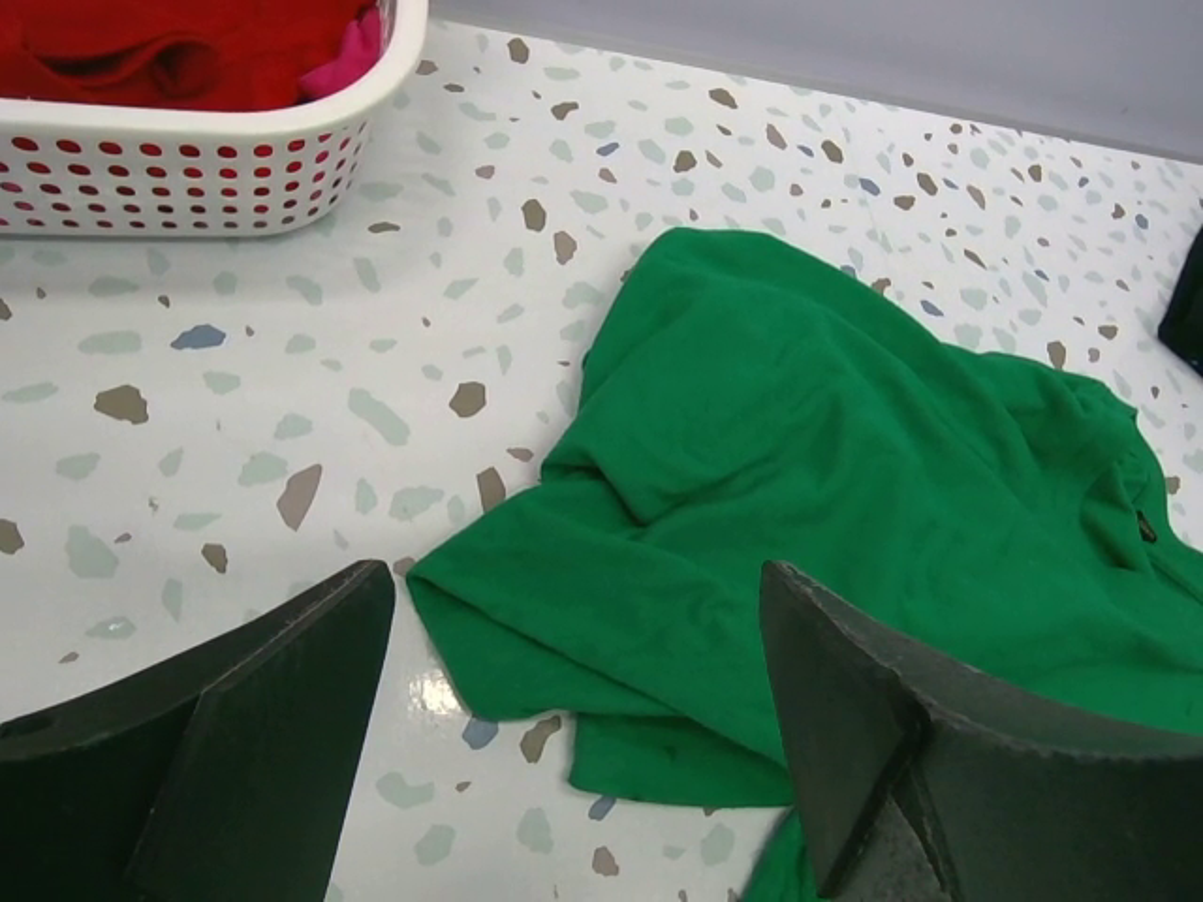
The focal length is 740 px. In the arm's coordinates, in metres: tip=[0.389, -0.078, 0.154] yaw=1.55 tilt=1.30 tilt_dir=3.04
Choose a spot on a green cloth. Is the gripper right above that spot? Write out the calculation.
Green cloth: at (771, 414)
Where the gripper would land: (485, 682)
Gap right in the picture ≈ 0.108 m
Gap up in the picture ≈ 0.108 m
Picture right, in the arm's axes = (cos(yaw), sin(yaw)) = (cos(1.55), sin(1.55)) = (0.021, 1.000)
Picture up, in the arm's axes = (-sin(yaw), cos(yaw)) = (-1.000, 0.021)
Move = gap right × picture right + gap up × picture up = 0.108 × (0.021, 1.000) + 0.108 × (-1.000, 0.021) = (-0.106, 0.110) m
New position = tip + move = (0.389, -0.078) + (-0.106, 0.110) = (0.283, 0.032) m
Distance to move = √((-0.106)² + 0.110²) = 0.153 m
Lined up (within 0.02 m)? 0.153 ≥ 0.02, so no
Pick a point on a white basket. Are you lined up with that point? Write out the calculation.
White basket: at (85, 170)
Where the gripper would land: (485, 682)
Gap right in the picture ≈ -0.154 m
Gap up in the picture ≈ 0.153 m
Picture right, in the arm's axes = (cos(yaw), sin(yaw)) = (cos(1.55), sin(1.55)) = (0.021, 1.000)
Picture up, in the arm's axes = (-sin(yaw), cos(yaw)) = (-1.000, 0.021)
Move = gap right × picture right + gap up × picture up = -0.154 × (0.021, 1.000) + 0.153 × (-1.000, 0.021) = (-0.156, -0.151) m
New position = tip + move = (0.389, -0.078) + (-0.156, -0.151) = (0.233, -0.229) m
Distance to move = √((-0.156)² + (-0.151)²) = 0.217 m
Lined up (within 0.02 m)? 0.217 ≥ 0.02, so no
